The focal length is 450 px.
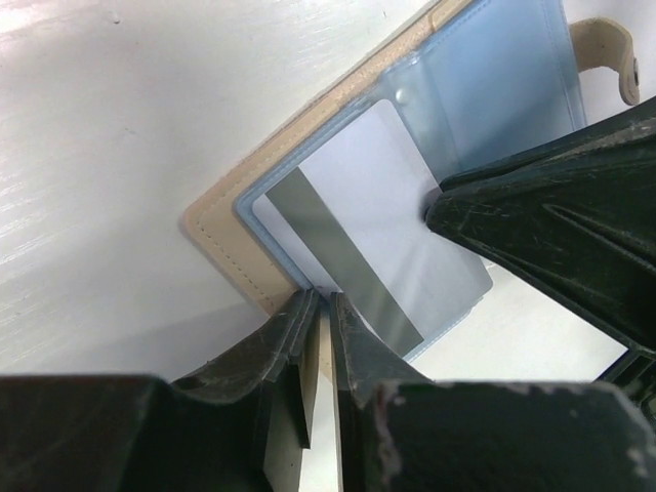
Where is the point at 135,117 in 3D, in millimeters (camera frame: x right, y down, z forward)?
(-48, -32, 112)

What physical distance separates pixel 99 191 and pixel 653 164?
14.2 centimetres

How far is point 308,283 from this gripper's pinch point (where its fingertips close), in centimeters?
0.7

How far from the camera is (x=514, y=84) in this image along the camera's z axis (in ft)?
0.56

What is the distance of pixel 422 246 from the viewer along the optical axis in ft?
0.55

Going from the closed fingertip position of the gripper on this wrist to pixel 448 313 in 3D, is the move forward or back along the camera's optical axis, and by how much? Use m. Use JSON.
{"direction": "forward", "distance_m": 0.036}

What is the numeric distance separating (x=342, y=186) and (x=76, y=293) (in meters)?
0.08

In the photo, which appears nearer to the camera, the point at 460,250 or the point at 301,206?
the point at 301,206

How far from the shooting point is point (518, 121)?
17.6 centimetres

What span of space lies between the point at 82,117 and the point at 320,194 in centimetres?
6.8

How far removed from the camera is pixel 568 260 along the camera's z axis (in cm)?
13.4

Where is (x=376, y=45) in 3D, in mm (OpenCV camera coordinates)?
(15, -63, 140)

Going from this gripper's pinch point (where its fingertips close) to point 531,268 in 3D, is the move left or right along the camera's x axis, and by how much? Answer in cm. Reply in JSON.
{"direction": "right", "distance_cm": 6.7}

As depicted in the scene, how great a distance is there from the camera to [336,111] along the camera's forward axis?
0.14m

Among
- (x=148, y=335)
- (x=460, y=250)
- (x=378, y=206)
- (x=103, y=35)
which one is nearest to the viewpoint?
(x=103, y=35)

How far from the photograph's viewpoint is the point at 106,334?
124 millimetres

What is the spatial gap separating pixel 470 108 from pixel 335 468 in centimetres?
15.7

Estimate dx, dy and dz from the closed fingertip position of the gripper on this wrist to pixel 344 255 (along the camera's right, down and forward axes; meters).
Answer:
(0.008, -0.015, 0.003)

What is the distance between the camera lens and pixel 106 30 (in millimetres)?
104

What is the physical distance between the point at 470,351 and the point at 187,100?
0.555 feet

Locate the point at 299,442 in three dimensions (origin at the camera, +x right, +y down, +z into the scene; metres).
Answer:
(-0.007, 0.051, 0.114)

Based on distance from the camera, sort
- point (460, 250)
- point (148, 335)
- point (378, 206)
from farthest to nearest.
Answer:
point (460, 250) > point (378, 206) > point (148, 335)

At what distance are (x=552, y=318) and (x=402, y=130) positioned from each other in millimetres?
160

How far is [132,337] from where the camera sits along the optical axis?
0.420 ft

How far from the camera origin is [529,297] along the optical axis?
227 millimetres
